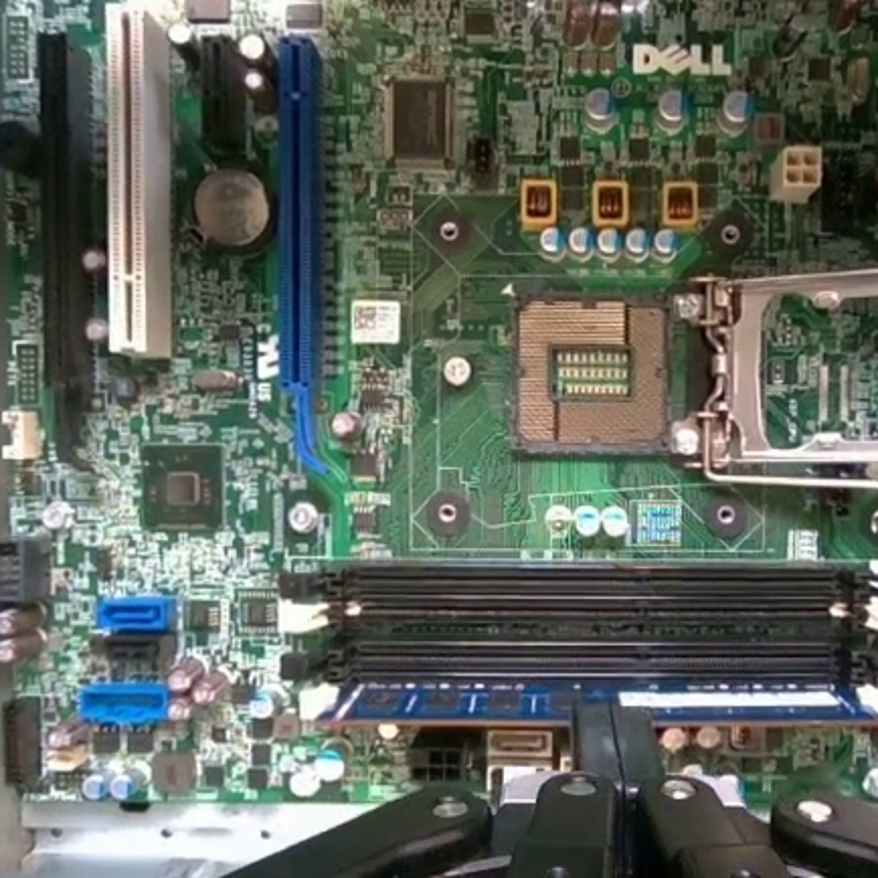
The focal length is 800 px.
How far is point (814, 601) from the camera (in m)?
0.213
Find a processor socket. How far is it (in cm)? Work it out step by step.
Location: (593, 373)
Opposite edges: (590, 298), (590, 452)
Size in the image = 452 − 298 = 154 px
Physical size ≈ 4.1 cm
Distance from the camera = focal length × physical size ÷ size in the image = 800 × 4.1 ÷ 154 = 21.3 cm
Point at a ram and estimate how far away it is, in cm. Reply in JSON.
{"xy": [755, 698], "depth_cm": 19.9}
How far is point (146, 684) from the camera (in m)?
0.215
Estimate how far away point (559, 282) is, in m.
0.214
